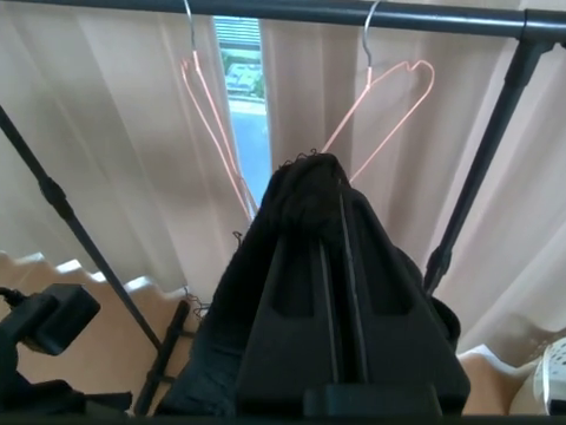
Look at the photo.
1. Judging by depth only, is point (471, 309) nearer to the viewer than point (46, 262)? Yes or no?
yes
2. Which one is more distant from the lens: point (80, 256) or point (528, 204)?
point (80, 256)
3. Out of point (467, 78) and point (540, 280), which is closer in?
point (467, 78)
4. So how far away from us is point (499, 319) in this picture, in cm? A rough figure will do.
107
